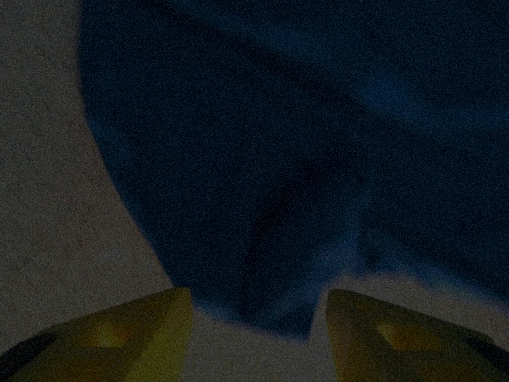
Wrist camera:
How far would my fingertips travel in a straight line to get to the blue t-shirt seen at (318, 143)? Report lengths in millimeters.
110
